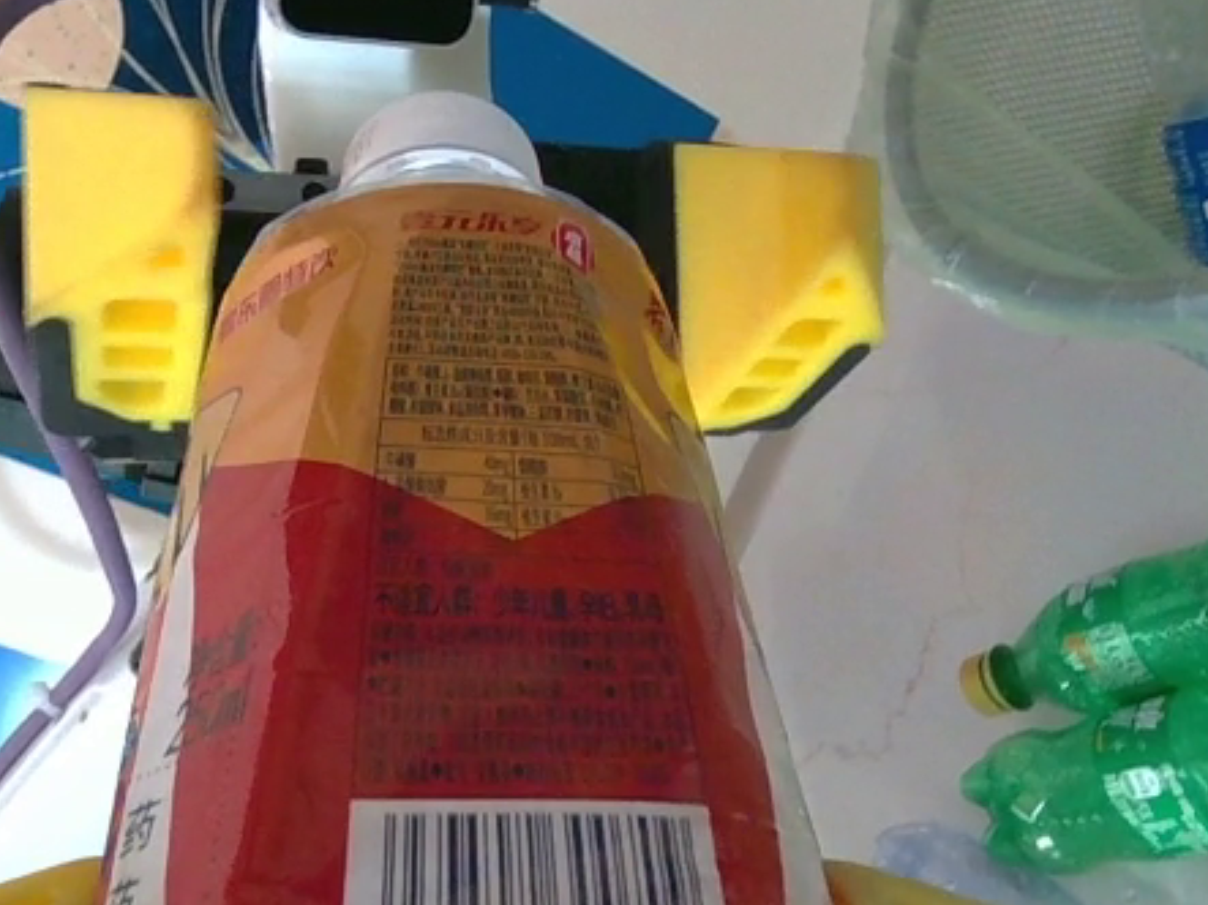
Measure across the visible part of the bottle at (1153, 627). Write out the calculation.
Real span ~ 5.3 cm
Endpoints: (1139, 558), (1165, 687)
Span in pixels = sqrt((1165 - 1139)**2 + (687 - 558)**2) = 132 px
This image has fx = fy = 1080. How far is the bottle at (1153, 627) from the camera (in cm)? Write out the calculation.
Distance = focal length * real span / span in pixels = 1080 * 5.3 / 132 = 43.4 cm
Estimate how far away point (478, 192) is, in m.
0.108
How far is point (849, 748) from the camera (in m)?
0.619
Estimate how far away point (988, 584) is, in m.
0.574
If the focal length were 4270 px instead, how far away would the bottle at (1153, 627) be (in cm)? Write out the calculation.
Distance = focal length * real span / span in pixels = 4270 * 5.3 / 132 = 171.4 cm
